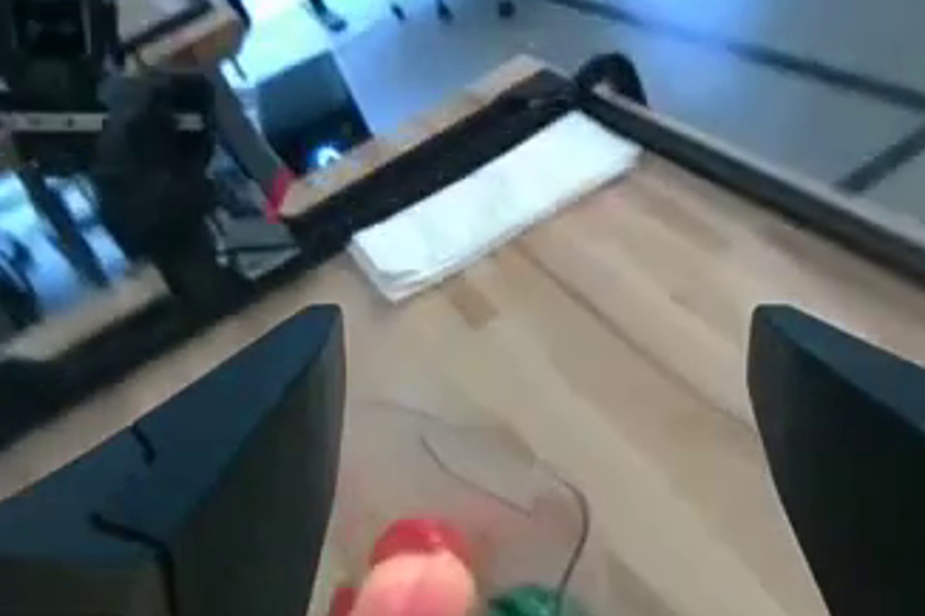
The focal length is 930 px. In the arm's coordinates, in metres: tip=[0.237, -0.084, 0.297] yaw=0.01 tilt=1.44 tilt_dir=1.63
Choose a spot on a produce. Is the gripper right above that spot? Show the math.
Produce: at (418, 608)
Going straight down, the gripper lands: below the image
Offset right in the image: about -0.132 m
Offset up in the image: about 0.170 m
Image right, in the arm's axes = (cos(yaw), sin(yaw)) = (cos(0.01), sin(0.01)) = (1.000, 0.010)
Image up, in the arm's axes = (-sin(yaw), cos(yaw)) = (-0.010, 1.000)
Move = offset right * image right + offset up * image up = -0.132 * (1.000, 0.010) + 0.170 * (-0.010, 1.000) = (-0.134, 0.169) m
Target = tip + move = (0.237, -0.084) + (-0.134, 0.169) = (0.103, 0.085) m
Distance to move = sqrt((-0.134)^2 + 0.169^2) = 0.216 m
Lined up (within 0.02 m)? 0.216 >= 0.02, so no
